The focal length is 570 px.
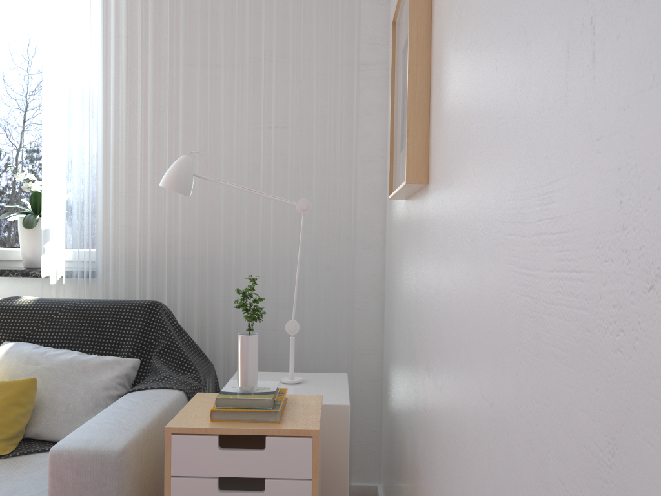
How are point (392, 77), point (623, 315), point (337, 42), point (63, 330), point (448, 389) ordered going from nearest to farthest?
point (623, 315) → point (448, 389) → point (392, 77) → point (63, 330) → point (337, 42)

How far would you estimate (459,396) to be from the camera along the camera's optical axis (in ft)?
2.99

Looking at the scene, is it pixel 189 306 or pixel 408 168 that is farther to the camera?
pixel 189 306

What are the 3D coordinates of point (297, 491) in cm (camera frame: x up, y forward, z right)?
(-53, 129, -7)

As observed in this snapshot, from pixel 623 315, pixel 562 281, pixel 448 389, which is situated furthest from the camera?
pixel 448 389

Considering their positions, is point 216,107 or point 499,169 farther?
point 216,107

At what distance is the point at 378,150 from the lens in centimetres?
237

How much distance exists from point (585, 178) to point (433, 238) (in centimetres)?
73

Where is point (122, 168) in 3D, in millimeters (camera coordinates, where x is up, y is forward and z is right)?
(360, 2311, -838)

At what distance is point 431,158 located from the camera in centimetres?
123

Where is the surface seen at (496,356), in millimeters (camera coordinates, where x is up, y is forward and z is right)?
(-121, 706, 204)

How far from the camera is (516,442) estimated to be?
62cm

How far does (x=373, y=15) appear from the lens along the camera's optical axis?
2.36 m

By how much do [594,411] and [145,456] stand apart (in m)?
1.25

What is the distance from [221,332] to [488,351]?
173 centimetres

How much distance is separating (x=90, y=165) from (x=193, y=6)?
75 centimetres

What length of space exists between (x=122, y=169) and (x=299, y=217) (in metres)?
0.74

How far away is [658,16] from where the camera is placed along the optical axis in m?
0.36

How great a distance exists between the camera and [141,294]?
2311mm

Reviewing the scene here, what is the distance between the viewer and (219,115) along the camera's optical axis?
2.29 m

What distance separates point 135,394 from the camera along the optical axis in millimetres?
1703

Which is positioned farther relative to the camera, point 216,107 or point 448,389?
point 216,107

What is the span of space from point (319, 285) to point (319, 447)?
3.48ft
